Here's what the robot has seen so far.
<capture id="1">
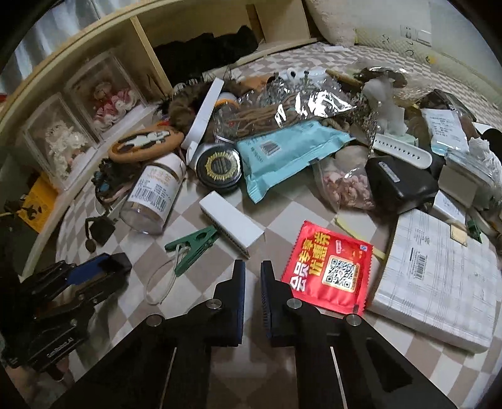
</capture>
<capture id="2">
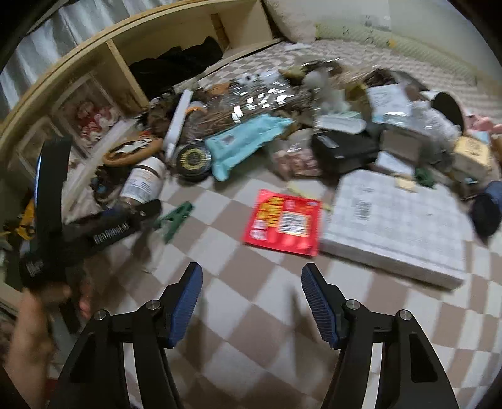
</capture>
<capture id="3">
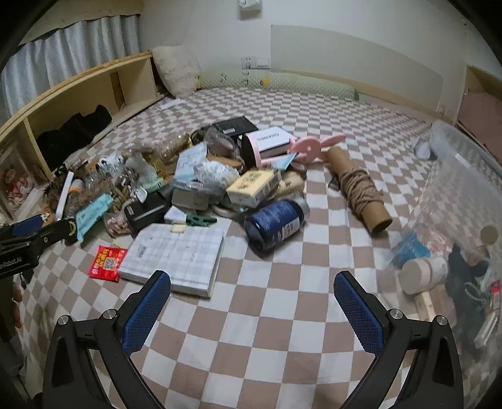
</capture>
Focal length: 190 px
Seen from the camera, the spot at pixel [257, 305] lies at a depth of 20.7 cm.
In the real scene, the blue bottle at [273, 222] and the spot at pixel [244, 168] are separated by 14.8 cm, point to point.
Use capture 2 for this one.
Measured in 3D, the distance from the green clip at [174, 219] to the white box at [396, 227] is 21.8 cm.
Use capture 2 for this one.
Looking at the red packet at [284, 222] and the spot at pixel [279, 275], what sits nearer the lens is the spot at pixel [279, 275].
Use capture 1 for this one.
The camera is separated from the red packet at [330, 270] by 12.7 cm.
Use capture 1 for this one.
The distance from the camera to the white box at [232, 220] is 15.1 cm.
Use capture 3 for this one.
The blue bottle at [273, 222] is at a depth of 24.6 cm.
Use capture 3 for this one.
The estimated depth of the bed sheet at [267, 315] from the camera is 19.7 cm.
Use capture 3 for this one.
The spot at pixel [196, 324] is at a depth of 19.0 cm.
